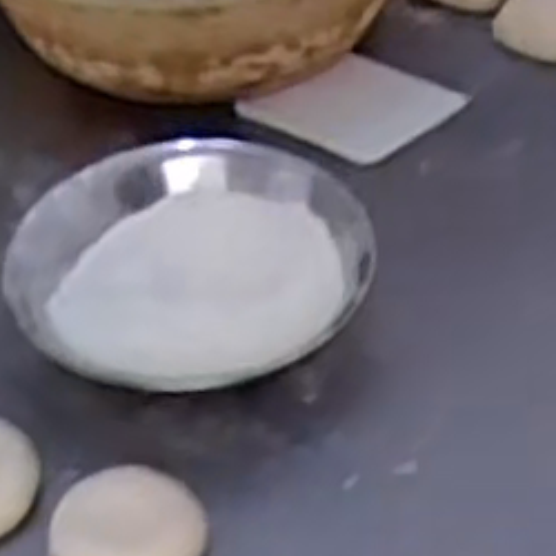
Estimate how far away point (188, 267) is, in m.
0.791
